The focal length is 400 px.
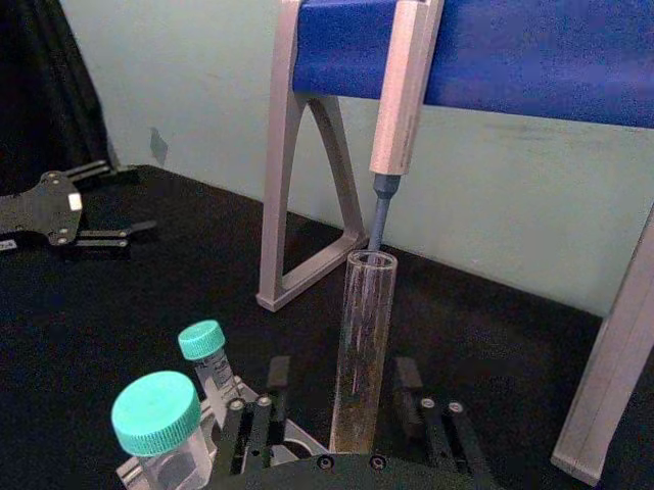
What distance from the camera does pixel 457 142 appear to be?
0.39 meters

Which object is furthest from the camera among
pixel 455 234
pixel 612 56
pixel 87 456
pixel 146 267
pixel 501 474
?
pixel 146 267

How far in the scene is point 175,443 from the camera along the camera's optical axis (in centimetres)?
16.0

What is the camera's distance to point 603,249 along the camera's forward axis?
1.152ft

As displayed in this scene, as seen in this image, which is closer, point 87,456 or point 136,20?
point 87,456

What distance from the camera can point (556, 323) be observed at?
0.36m

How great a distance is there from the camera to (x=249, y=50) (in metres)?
0.52

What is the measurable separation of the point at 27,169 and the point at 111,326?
0.69 meters

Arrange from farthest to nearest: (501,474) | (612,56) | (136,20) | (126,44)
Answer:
(126,44) > (136,20) > (501,474) > (612,56)

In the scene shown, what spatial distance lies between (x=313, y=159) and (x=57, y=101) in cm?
63.1

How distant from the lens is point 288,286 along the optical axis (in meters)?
0.42

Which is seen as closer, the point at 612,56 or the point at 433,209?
the point at 612,56

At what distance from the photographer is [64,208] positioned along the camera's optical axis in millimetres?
323

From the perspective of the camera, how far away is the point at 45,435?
29.7 cm

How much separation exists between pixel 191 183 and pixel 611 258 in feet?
2.08

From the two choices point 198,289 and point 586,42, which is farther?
point 198,289

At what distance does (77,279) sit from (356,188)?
0.35m

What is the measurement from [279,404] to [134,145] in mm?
850

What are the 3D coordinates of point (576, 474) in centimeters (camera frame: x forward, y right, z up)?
(24.7, 15.6, -14.2)

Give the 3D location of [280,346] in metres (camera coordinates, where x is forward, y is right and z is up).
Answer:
(0.365, -0.040, -0.092)

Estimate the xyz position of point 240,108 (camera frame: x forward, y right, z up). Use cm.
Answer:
(58.3, -12.2, 19.9)

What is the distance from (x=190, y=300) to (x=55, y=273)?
200 mm

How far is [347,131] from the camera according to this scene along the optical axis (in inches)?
18.73
